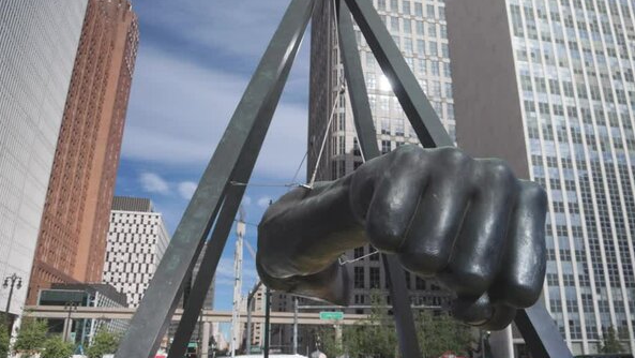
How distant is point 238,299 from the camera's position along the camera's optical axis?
1557 inches

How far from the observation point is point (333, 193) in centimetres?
402

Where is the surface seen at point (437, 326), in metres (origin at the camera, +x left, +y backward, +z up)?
(-13.30, -57.34, -16.34)

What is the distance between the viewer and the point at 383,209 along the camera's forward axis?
10.3ft

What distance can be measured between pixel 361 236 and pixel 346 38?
665cm

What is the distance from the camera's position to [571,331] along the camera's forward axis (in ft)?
206

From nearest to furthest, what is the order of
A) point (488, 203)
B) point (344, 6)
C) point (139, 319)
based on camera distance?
point (488, 203), point (139, 319), point (344, 6)

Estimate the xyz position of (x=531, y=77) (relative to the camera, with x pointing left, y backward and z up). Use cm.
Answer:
(-3052, -7384, 1442)

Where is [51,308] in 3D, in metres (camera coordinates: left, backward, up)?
(35.48, -69.15, -17.24)

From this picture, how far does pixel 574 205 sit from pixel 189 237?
72.2 metres

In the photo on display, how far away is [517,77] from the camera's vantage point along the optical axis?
73.0 m

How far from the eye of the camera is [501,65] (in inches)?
3051

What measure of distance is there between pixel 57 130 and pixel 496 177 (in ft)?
269

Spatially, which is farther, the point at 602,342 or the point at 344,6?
the point at 602,342

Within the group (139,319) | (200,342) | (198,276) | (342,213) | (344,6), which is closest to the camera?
(342,213)

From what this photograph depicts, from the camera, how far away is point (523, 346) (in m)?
66.7

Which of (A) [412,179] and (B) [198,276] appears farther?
(B) [198,276]

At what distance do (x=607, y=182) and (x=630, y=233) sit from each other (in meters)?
7.27

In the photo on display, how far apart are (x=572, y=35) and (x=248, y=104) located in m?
84.6

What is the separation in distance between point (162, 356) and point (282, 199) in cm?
3174

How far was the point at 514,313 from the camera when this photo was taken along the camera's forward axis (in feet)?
10.9

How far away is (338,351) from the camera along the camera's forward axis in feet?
186

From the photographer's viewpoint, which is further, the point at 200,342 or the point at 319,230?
the point at 200,342
